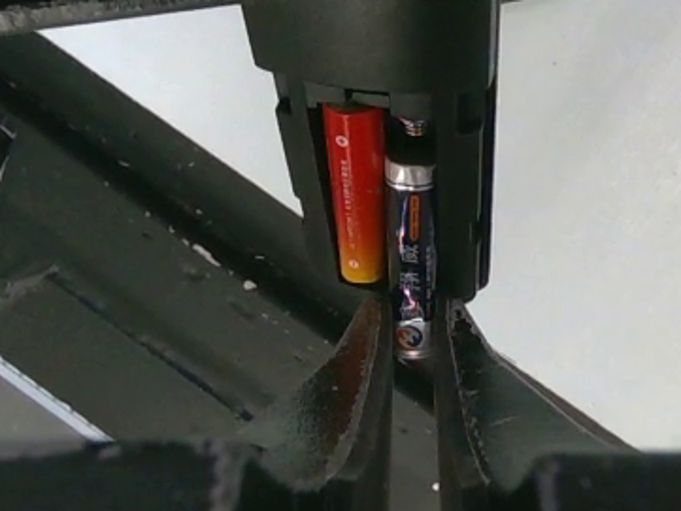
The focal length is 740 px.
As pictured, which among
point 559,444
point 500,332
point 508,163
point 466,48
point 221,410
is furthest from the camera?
point 221,410

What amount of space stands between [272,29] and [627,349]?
24.9cm

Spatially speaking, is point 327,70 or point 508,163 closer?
point 327,70

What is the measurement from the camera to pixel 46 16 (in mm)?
98

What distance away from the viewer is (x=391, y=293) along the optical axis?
0.474 feet

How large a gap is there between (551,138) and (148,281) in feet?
0.657

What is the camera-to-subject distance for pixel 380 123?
0.123 metres

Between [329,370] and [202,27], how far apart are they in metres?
0.254

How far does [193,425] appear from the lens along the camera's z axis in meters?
0.380

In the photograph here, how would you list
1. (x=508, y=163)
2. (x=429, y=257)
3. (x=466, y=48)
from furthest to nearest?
(x=508, y=163)
(x=429, y=257)
(x=466, y=48)

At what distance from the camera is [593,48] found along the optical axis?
27.7 centimetres

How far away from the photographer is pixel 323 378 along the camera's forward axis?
0.101 metres

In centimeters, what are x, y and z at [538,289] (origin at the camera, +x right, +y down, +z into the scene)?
(8.5, 1.5, 31.2)

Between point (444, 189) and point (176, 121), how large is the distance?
0.237m

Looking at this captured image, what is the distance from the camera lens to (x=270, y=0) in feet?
0.353

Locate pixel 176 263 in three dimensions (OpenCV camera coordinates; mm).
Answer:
(-76, 3, 358)

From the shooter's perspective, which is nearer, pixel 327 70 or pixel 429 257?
pixel 327 70

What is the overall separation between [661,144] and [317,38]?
0.215 meters

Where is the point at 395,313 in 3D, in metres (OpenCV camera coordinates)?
(0.011, 0.011, 0.145)

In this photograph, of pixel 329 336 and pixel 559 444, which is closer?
pixel 559 444

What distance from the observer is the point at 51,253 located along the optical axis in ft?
1.231

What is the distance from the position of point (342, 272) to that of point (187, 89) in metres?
0.212

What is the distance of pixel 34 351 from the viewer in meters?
0.395
